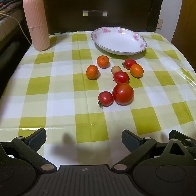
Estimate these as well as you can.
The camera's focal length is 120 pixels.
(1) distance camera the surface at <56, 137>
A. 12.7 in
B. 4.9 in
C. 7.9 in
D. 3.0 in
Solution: C
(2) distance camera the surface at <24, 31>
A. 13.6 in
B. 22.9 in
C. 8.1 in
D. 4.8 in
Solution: A
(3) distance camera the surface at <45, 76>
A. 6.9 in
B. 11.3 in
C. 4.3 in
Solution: B
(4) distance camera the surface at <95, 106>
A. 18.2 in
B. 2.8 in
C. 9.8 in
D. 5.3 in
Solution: C
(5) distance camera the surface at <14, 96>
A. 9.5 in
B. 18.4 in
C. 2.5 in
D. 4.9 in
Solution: A
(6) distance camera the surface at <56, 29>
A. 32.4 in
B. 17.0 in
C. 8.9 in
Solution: B
